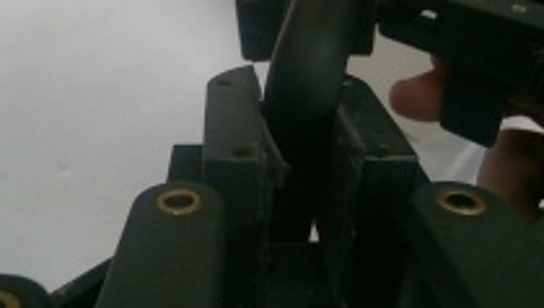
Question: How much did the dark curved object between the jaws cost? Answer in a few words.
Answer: Can't tell from the photo.

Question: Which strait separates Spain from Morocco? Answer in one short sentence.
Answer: The Strait of Gibraltar separates Spain from Morocco.

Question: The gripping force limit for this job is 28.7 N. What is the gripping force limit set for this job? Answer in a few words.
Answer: 28.7 N

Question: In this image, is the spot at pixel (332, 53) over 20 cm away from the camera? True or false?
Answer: false

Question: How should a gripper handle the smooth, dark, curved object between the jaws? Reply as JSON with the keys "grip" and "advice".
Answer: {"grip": "gentle but secure", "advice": "Close the jaws evenly on both sides and avoid squeezing hard, since the smooth surface could slip."}

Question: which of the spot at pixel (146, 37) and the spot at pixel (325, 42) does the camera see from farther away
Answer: the spot at pixel (146, 37)

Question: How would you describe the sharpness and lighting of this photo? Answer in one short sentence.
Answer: The photo is rather dim and soft, with little detail in the dark areas.

